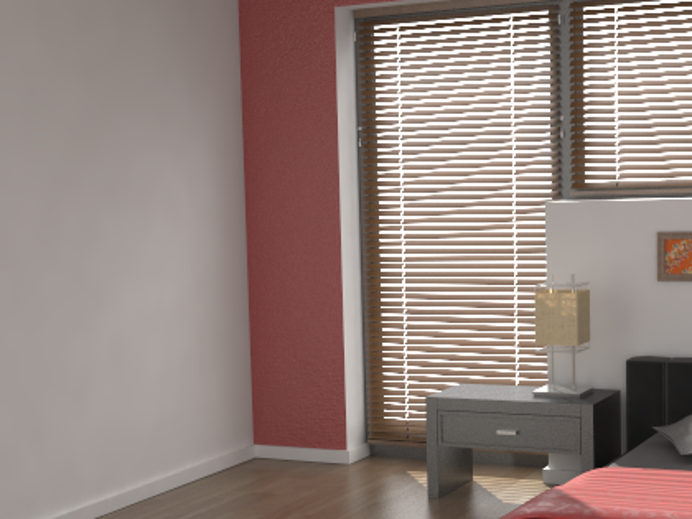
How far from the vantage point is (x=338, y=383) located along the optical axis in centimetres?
681

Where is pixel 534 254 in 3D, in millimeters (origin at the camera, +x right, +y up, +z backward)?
(839, 19, -6615)

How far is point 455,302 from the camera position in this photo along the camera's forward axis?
6.74 metres

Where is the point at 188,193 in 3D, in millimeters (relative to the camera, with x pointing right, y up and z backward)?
(-702, 293, -6495)

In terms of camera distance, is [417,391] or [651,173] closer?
[651,173]

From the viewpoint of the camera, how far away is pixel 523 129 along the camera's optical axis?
21.5 feet

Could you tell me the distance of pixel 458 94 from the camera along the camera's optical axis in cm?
666

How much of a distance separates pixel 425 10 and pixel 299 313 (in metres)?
1.50

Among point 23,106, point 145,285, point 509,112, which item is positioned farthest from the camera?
point 509,112

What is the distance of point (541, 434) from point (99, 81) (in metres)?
2.26

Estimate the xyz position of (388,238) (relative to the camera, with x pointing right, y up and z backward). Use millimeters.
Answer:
(192, 98, -6841)

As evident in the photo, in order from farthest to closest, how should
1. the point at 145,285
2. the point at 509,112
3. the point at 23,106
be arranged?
the point at 509,112
the point at 145,285
the point at 23,106

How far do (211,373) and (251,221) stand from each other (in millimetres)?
774

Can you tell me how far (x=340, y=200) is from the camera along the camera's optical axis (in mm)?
6745

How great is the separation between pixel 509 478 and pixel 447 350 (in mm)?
692

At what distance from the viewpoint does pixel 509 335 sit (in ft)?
21.8

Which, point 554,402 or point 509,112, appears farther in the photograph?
point 509,112

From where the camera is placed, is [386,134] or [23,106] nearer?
[23,106]

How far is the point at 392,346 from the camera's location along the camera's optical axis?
6882mm

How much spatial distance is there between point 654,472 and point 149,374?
231 cm

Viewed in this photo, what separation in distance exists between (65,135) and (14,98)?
0.34m

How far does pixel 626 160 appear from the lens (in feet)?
20.8

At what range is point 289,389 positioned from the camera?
692cm
